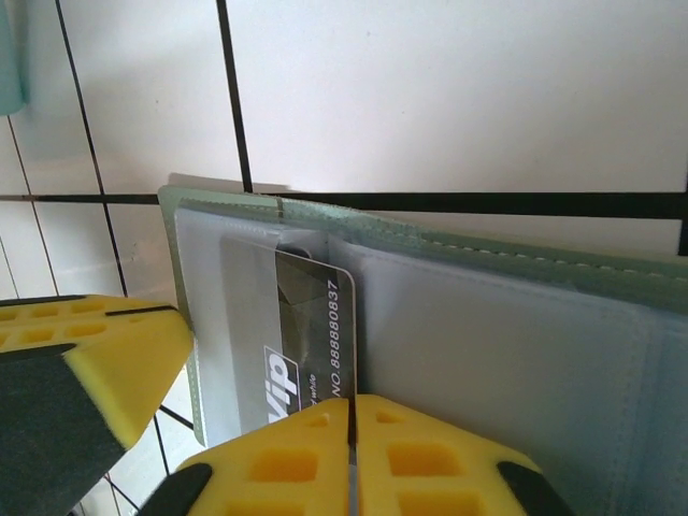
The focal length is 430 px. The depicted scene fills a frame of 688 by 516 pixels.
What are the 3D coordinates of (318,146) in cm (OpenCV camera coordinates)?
(-0.6, -2.7, 10.0)

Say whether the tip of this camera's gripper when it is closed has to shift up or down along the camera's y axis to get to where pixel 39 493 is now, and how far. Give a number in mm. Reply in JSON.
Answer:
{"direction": "down", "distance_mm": 27}

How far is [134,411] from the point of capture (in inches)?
4.81

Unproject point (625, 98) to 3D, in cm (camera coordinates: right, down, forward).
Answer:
(4.1, -2.4, 6.1)

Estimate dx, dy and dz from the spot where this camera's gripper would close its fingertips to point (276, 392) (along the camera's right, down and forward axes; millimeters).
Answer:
(-20, 2, 24)

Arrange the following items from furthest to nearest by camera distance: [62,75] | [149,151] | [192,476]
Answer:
[62,75] → [149,151] → [192,476]

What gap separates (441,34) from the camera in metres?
0.076

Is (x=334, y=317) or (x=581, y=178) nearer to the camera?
(x=581, y=178)

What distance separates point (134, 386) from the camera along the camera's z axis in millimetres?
123

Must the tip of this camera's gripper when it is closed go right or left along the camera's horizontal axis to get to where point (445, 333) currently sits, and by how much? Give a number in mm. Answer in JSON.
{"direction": "right", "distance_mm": 17}

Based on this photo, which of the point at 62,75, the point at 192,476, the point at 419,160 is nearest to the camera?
the point at 192,476

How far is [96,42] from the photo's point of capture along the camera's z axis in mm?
152

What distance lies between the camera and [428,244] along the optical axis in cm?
8.3

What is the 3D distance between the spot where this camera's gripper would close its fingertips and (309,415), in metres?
0.016

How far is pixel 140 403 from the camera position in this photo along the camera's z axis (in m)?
0.124

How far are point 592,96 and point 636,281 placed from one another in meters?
0.029

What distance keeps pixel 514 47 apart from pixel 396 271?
4.4 cm

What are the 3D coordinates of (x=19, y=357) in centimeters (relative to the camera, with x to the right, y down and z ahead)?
(-8.1, 2.4, 10.5)

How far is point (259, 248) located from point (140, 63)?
0.082 metres

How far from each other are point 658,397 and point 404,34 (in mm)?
74

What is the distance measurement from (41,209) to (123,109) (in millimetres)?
129

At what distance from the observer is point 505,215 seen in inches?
3.03

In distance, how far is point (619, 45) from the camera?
0.060m

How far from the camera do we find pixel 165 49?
0.128 m

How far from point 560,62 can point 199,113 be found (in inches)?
3.86

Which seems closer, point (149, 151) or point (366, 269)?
point (366, 269)

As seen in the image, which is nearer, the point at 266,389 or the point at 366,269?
the point at 366,269
